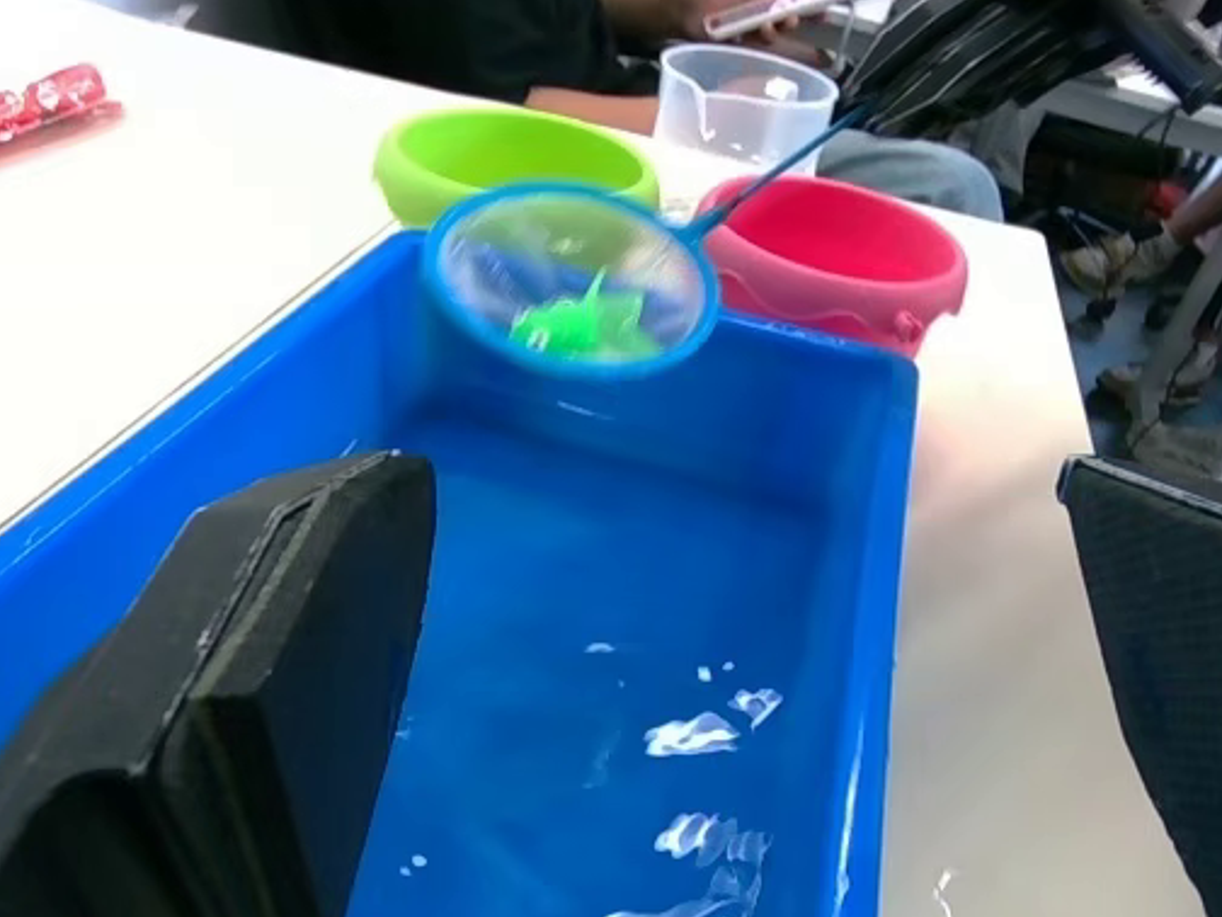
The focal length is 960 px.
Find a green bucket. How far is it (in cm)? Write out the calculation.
Location: (425, 183)
Endpoints: (376, 173), (637, 151)
Span in the image = √((637 − 376)² + (173 − 151)²) = 262 px
Real span ≈ 9.7 cm
Distance = focal length × real span / span in the image = 960 × 9.7 / 262 = 35.5 cm
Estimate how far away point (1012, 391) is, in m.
0.47
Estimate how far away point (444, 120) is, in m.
0.40
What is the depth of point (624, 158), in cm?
36.8
